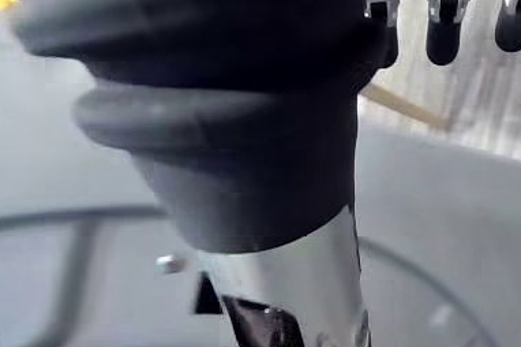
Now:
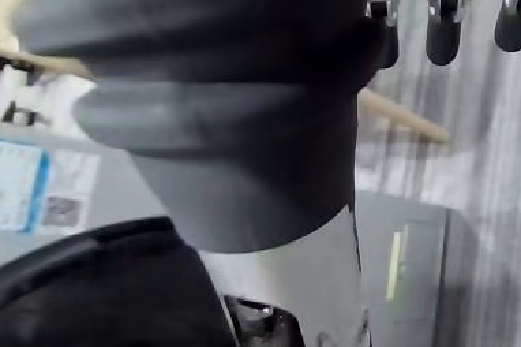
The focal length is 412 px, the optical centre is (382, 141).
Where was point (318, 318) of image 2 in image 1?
on the gripper
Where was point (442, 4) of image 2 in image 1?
on the gripper
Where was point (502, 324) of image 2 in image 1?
out of view
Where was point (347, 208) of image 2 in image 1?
on the gripper
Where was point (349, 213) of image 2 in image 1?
on the gripper
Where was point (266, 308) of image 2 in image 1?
on the gripper
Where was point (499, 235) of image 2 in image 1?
out of view
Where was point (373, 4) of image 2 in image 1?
on the gripper
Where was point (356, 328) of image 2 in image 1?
on the gripper
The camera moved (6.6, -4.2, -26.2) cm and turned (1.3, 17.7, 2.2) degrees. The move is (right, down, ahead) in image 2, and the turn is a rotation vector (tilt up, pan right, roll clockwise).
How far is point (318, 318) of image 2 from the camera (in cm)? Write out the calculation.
Match in image 1: it moves with the camera, so can't triangulate
Depth ≈ 6.4 cm
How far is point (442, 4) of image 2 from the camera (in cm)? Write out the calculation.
Match in image 1: it moves with the camera, so can't triangulate
Depth ≈ 15.8 cm
